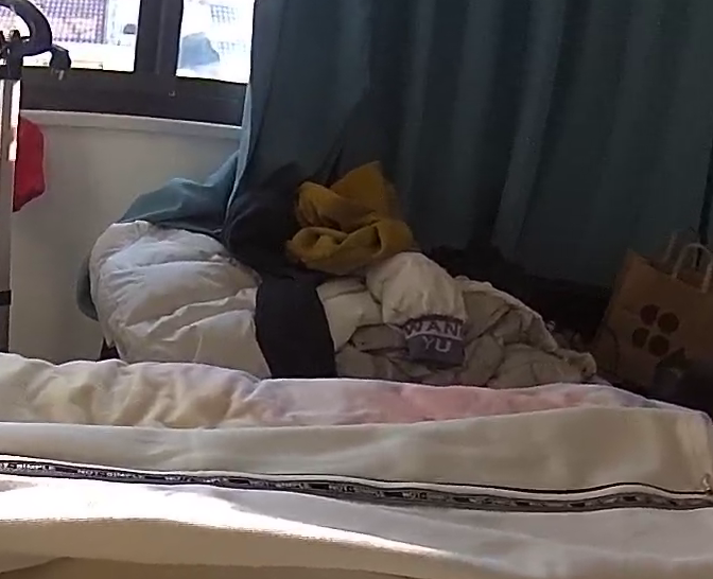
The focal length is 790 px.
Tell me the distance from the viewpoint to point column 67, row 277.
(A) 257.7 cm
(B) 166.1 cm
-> (B)
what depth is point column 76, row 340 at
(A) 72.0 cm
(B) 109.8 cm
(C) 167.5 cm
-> (C)
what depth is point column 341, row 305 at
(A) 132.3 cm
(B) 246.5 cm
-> (A)
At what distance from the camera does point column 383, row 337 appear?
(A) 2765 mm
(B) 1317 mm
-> (B)
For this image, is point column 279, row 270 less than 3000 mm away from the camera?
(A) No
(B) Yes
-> (B)
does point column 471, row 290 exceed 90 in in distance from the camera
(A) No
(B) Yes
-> (A)
